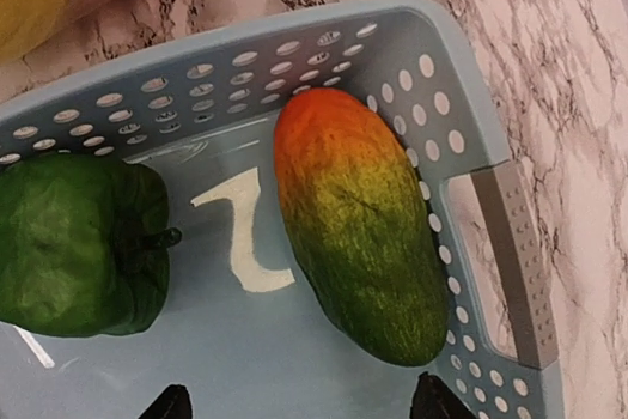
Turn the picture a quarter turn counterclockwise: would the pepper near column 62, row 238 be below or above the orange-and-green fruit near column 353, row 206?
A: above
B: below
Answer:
B: below
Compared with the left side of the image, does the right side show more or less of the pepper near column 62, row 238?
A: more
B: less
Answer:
B: less
